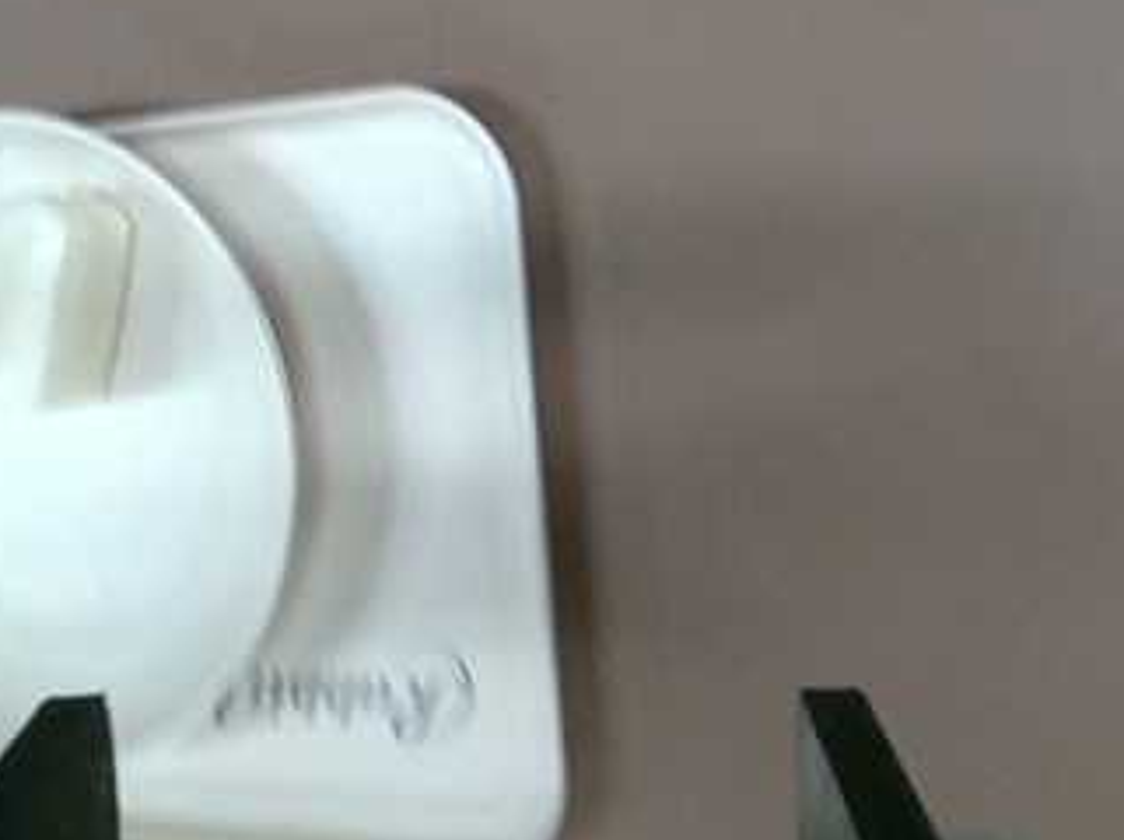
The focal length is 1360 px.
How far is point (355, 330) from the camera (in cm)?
38.7
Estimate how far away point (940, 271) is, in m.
0.334
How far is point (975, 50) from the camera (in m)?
0.329
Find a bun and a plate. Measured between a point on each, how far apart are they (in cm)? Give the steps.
Bun: at (43, 295), depth ≈ 37.4 cm
Plate: at (33, 484), depth ≈ 42.7 cm
Difference across the image ≈ 6.6 cm
Depth difference = 42.7 - 37.4 = 5.3 cm
Distance = √(difference across the image² + depth difference²) = √(6.6² + 5.3²) = 8.5 cm
